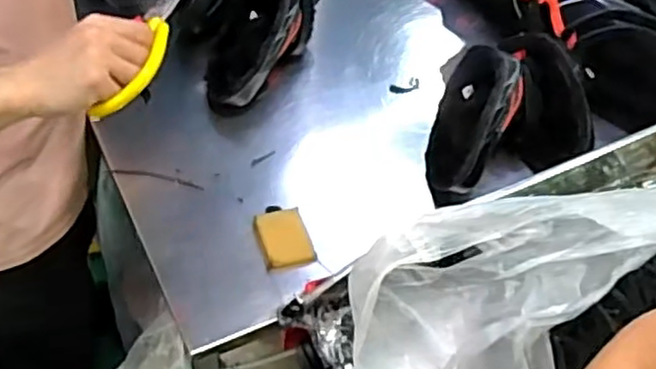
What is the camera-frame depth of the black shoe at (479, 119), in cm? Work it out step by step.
Edge pixels: (493, 47), (449, 192)
Actual span across the view ≈ 18.6 cm
Span in the image = √((493 − 449)² + (192 − 47)²) = 152 px
Focal length ≈ 680 px
Distance = focal length × actual span ÷ span in the image = 680 × 18.6 ÷ 152 = 83.2 cm
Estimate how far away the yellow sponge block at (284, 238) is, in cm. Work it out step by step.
Edge pixels: (274, 211), (293, 266)
Actual span across the view ≈ 6.5 cm
Span in the image = √((293 − 274)² + (266 − 211)²) = 58 px
Distance = focal length × actual span ÷ span in the image = 680 × 6.5 ÷ 58 = 76.2 cm
